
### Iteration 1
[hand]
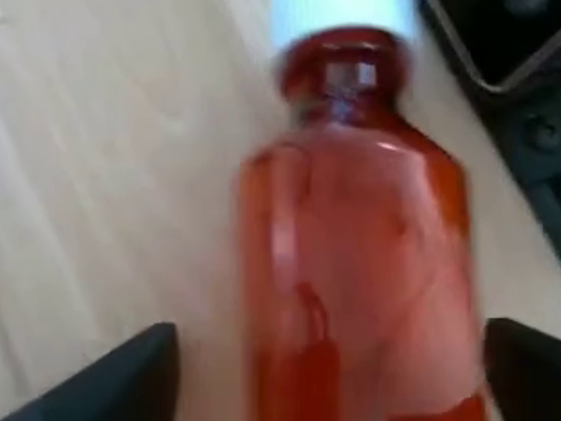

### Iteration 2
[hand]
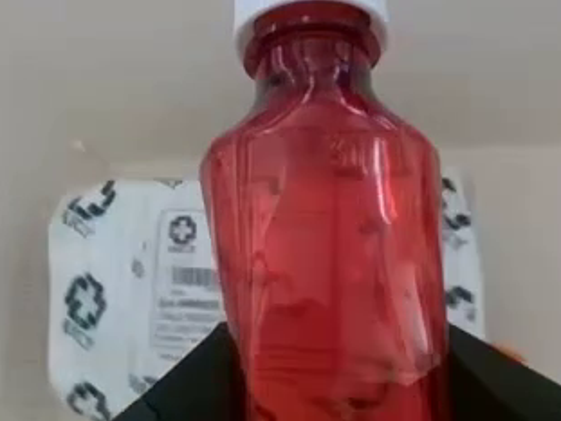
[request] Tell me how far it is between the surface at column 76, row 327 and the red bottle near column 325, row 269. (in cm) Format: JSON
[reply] {"answer_cm": 19.7}
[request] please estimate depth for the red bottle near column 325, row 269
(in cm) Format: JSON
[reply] {"answer_cm": 8.2}
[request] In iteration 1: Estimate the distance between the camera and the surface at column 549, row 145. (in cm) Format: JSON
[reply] {"answer_cm": 12.5}
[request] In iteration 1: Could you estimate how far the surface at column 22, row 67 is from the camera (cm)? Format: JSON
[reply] {"answer_cm": 12.3}
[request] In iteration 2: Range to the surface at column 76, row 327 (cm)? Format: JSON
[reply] {"answer_cm": 25.0}
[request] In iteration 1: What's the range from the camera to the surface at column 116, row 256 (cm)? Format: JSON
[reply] {"answer_cm": 11.3}
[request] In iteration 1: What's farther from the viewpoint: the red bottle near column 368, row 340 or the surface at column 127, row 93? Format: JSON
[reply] {"answer": "surface at column 127, row 93"}
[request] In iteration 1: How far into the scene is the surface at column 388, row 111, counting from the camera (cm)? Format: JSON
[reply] {"answer_cm": 10.6}
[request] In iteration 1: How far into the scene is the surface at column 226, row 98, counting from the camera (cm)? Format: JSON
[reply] {"answer_cm": 12.8}
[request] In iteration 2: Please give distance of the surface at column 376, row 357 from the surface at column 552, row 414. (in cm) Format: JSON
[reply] {"answer_cm": 2.3}
